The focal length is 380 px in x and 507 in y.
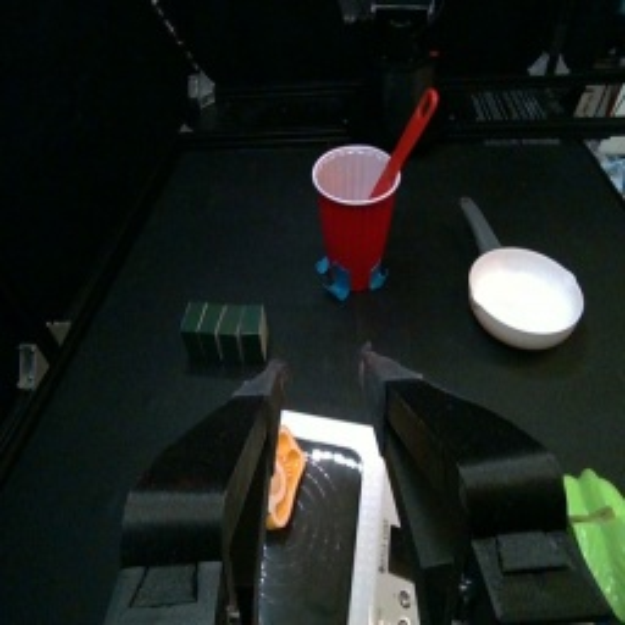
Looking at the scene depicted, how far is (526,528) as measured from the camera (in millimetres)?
72

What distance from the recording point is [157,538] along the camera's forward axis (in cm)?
6.9

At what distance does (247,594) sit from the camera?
9.8 centimetres

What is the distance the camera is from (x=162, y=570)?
6.9 cm

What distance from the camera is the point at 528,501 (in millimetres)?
72

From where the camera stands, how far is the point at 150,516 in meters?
0.07

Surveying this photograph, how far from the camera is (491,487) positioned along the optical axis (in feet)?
0.24

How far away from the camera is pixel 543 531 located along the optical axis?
72 mm
